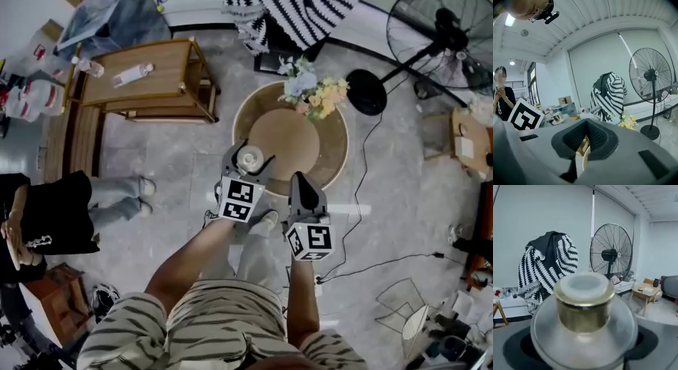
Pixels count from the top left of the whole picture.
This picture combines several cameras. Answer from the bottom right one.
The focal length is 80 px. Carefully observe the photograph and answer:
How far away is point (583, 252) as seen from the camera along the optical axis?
1482 millimetres

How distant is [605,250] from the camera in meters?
1.01

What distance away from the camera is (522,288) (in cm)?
60.7

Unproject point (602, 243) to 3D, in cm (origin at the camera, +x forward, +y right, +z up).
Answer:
(98.6, 22.0, 42.2)

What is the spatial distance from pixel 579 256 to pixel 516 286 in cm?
115.9

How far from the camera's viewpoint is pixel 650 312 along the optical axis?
4.841 ft

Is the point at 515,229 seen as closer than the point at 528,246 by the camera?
No

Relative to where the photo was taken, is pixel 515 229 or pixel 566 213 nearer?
pixel 515 229

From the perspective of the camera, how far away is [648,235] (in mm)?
2420

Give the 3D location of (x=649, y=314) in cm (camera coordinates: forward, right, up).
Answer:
(141.0, 130.5, -74.6)

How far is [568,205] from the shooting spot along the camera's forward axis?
1111mm

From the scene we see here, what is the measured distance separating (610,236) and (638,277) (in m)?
2.20

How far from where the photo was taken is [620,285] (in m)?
2.10

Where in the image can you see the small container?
[584,323]

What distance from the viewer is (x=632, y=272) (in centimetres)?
233.6

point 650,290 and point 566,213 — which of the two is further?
point 650,290

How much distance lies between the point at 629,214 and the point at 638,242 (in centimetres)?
88.4

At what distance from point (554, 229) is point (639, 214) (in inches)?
104.17
